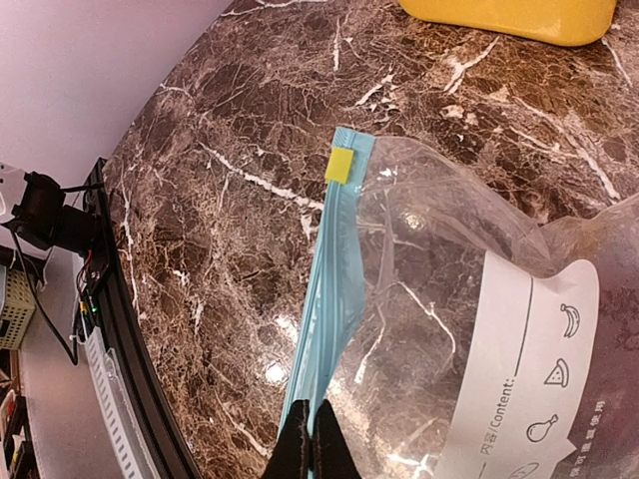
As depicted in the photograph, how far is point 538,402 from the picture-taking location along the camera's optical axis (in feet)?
0.350

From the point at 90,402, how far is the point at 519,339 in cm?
46.3

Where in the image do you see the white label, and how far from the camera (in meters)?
(519, 369), 0.111 meters

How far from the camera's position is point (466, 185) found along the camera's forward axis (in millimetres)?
182

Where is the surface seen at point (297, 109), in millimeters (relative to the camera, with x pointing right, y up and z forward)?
(-12, 117, 291)

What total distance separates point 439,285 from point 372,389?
0.228 feet

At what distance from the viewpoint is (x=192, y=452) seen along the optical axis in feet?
0.770

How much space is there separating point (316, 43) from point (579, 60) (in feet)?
0.811

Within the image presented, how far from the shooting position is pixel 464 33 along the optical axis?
22.0 centimetres

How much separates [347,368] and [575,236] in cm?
14.9

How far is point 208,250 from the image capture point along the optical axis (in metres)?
0.295

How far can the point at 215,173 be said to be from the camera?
0.326m

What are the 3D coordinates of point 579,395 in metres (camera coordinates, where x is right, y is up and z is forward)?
(0.113, -0.065, 0.103)

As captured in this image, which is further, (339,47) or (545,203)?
(339,47)

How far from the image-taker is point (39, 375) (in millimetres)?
480

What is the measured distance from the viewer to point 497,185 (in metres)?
0.178

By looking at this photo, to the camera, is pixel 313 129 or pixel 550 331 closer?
pixel 550 331

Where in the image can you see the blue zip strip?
(334, 289)

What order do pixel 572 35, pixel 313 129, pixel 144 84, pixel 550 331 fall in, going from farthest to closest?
pixel 144 84
pixel 313 129
pixel 572 35
pixel 550 331
